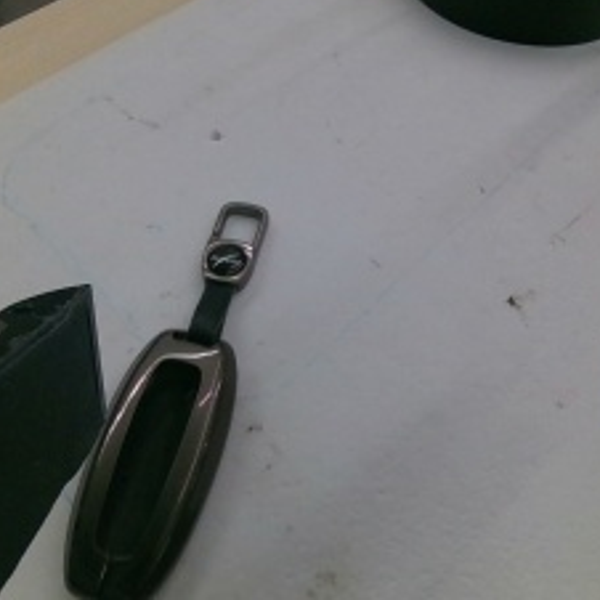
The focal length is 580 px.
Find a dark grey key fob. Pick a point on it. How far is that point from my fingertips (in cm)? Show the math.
Where the fingertips would meet: at (358, 313), depth ≈ 11.2 cm
Dark grey key fob: at (152, 473), depth ≈ 18.1 cm
Forward = object depth − fingertip depth = 18.1 − 11.2 = 6.9 cm
Right of the fingertips ≈ -5.8 cm
Down from the fingertips ≈ 5.5 cm
Total distance = √(forward² + right² + down²) = √(6.9² + (-5.8)² + 5.5²) = 10.6 cm
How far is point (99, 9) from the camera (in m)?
0.35
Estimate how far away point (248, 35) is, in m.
0.32
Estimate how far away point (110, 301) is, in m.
0.23
